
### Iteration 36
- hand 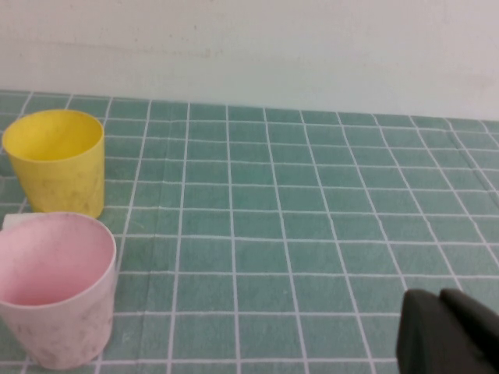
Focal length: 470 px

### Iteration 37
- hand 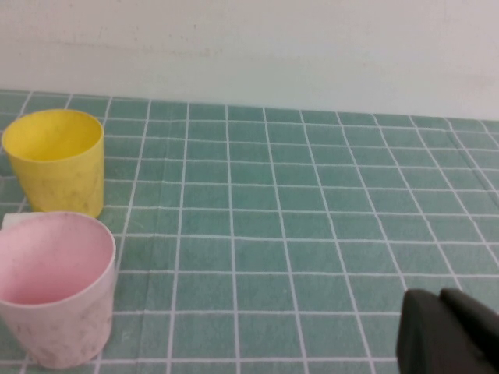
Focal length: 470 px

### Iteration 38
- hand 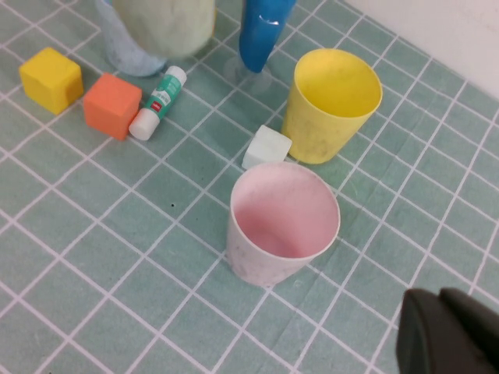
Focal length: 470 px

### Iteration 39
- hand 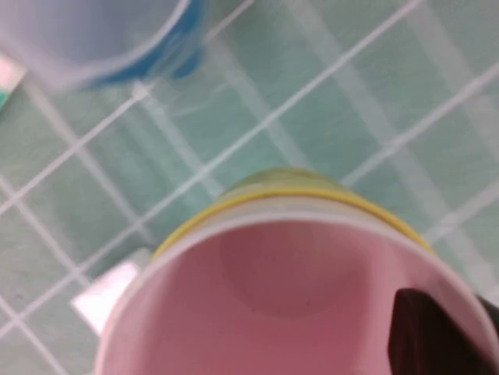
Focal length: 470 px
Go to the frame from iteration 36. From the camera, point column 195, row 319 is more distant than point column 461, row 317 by 0.278 meters.
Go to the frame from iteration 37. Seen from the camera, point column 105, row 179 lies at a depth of 0.495 meters.
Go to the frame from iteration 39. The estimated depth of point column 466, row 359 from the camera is 0.081 meters.
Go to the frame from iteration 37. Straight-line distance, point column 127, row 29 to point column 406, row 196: 0.383 meters.
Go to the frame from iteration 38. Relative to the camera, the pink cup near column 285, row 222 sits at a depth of 0.398 meters.
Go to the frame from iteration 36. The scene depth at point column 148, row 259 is 0.417 meters.
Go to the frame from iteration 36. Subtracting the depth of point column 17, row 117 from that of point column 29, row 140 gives -0.151 meters.
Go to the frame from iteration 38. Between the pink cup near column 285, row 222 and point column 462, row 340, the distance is 0.311 meters.
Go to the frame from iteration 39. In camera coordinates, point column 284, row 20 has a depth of 0.250 meters.
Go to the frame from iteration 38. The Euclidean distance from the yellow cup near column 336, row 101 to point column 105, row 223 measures 0.244 meters.
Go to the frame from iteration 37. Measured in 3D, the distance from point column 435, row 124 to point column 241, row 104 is 0.268 meters.
